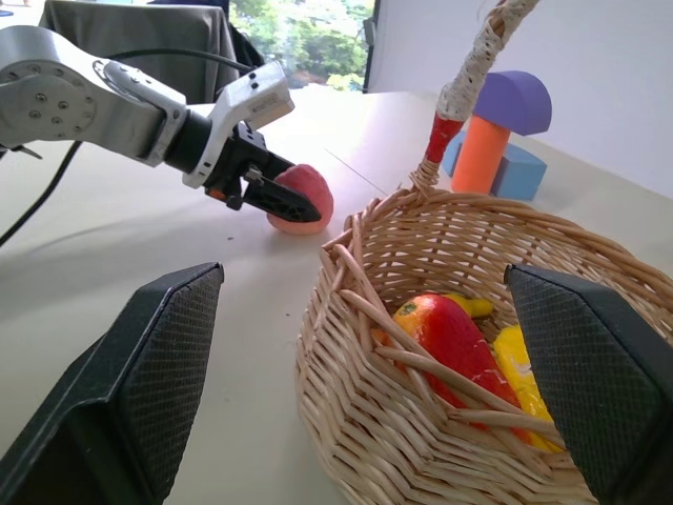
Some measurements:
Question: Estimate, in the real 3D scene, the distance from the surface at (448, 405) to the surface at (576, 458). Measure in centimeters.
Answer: I get 6.5 cm.

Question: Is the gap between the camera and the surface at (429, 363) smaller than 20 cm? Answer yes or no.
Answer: yes

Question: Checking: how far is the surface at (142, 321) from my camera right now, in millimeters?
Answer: 68 mm.

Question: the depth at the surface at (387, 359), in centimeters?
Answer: It's roughly 15.0 cm from the lens.

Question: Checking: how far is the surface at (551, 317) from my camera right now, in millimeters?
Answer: About 84 mm from the camera.

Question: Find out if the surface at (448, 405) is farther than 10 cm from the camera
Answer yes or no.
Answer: yes

